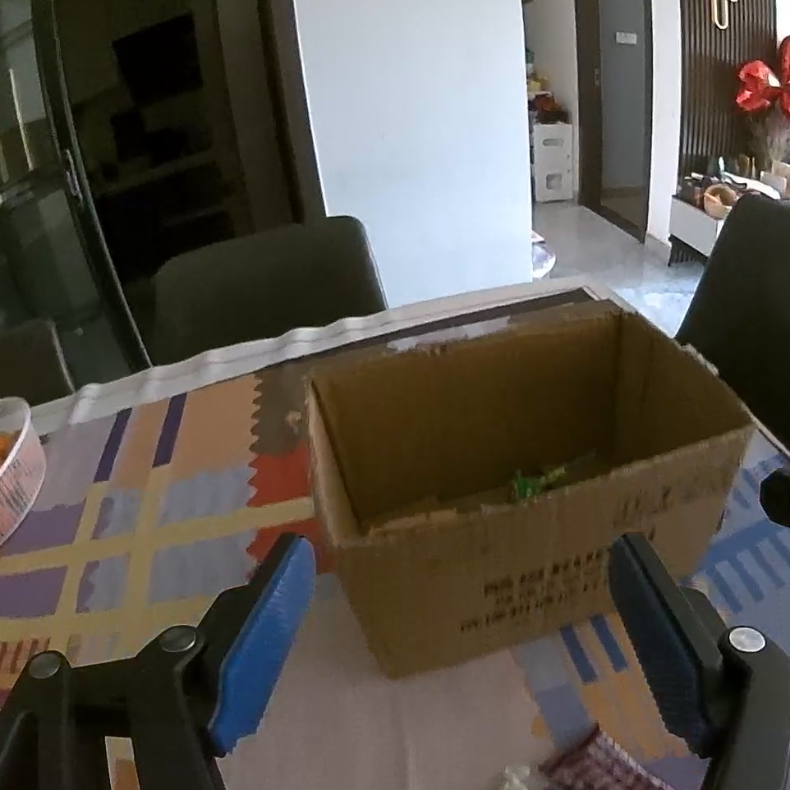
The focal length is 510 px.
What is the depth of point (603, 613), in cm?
31.6
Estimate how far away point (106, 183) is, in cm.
132.7
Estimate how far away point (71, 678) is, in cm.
6.2
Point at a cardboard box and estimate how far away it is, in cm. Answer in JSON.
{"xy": [451, 571], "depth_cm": 22.6}
